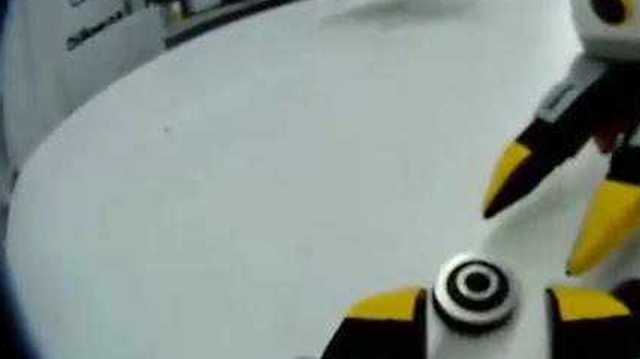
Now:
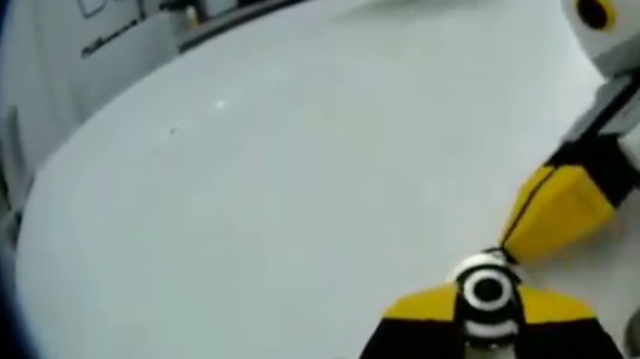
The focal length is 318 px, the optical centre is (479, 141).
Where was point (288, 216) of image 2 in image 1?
[290, 212]
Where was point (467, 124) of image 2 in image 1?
[453, 131]
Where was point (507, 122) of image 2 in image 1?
[490, 131]
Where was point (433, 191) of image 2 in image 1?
[424, 191]
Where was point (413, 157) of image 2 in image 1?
[405, 160]
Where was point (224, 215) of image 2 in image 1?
[226, 211]
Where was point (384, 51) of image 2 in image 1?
[372, 58]
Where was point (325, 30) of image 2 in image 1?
[314, 34]
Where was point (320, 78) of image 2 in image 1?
[311, 82]
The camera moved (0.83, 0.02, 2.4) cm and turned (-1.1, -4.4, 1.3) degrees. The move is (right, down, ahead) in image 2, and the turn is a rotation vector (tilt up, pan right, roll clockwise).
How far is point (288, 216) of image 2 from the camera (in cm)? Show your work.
Same point in image 1: (290, 212)
Lens distortion: too large to triangulate
Depth ≈ 17.4 cm
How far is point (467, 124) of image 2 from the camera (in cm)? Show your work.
Same point in image 1: (453, 131)
Lens distortion: small
Without the rotation = (453, 131) rotated by (1.1, 4.4, -1.3) degrees = (477, 125)
Disparity in x = 477 − 467 = 10 px
Pixels from centre = 477 − 479 = -2 px
Depth = (focal length × move right − pixels from centre × move ahead) ÷ disparity = (318 × 0.83 − (-2) × 2.4) ÷ 10 = (263.94 − (-4.8)) ÷ 10 = 268.74 ÷ 10 = 26.9 cm
